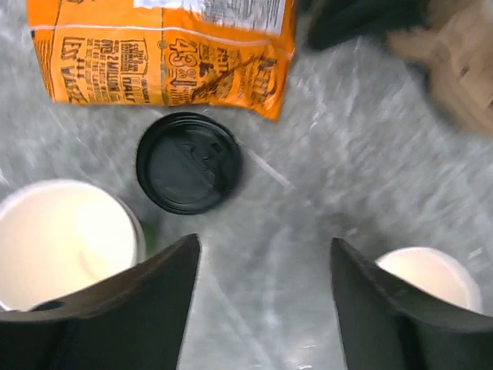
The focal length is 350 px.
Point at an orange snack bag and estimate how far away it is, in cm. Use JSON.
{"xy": [164, 43], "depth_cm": 32.0}
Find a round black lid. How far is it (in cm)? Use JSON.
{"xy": [187, 161], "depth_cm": 32.3}
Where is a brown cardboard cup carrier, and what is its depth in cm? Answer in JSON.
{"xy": [478, 65], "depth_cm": 37.5}
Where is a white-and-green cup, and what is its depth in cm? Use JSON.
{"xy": [61, 242], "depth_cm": 21.4}
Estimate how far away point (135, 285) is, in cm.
9.1
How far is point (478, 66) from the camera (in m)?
0.38
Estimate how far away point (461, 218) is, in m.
0.38
